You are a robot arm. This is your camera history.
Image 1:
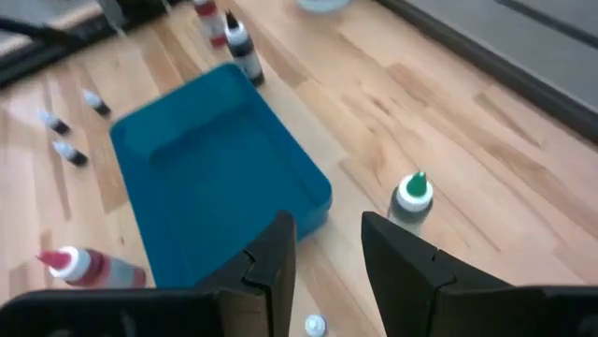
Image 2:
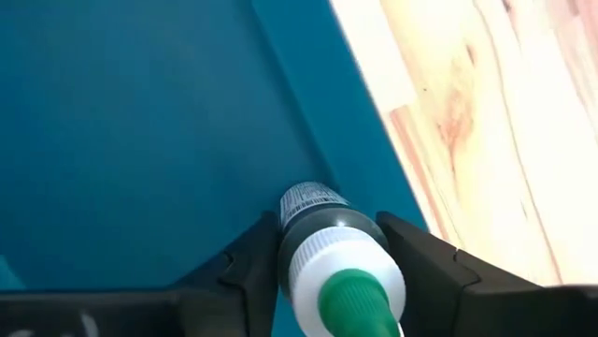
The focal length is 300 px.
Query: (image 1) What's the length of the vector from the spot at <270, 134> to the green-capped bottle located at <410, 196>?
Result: 23.2 centimetres
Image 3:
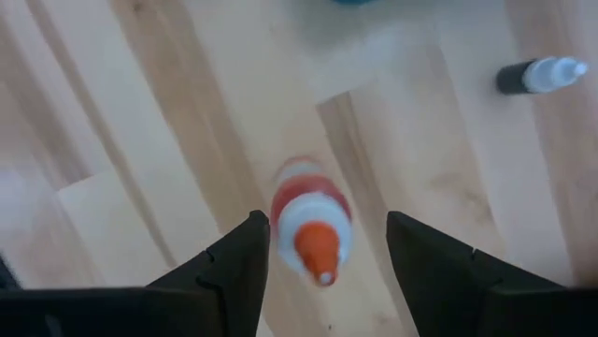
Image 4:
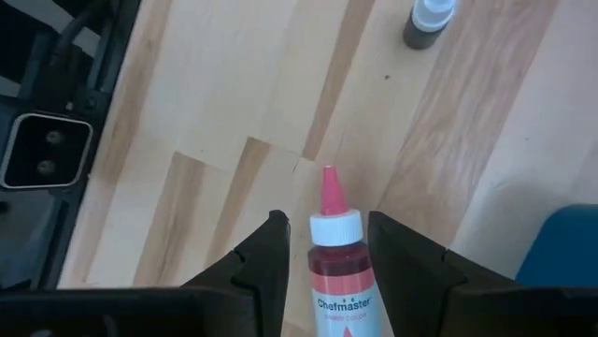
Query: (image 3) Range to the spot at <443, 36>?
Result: 19.1 centimetres
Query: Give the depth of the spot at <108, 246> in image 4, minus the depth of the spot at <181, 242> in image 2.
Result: 3.9 centimetres
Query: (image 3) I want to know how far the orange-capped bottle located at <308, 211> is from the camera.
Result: 11.2 centimetres
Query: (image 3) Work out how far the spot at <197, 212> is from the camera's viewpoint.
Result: 21.2 centimetres
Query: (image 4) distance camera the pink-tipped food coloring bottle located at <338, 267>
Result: 13.5 centimetres
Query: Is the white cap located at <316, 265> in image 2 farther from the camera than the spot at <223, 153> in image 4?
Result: no
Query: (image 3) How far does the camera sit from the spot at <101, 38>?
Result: 18.5 centimetres
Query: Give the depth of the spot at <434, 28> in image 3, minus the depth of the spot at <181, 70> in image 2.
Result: 3.1 centimetres
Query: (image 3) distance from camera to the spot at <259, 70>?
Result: 19.5 centimetres
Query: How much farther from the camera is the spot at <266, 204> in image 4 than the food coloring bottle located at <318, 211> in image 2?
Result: 9.8 centimetres
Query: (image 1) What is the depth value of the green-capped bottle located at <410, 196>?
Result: 24.7 centimetres
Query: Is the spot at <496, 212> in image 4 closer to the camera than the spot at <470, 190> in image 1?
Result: yes
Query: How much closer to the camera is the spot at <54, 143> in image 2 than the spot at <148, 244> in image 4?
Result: 5.1 centimetres
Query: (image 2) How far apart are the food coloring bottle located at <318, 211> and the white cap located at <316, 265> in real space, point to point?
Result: 2.0 centimetres
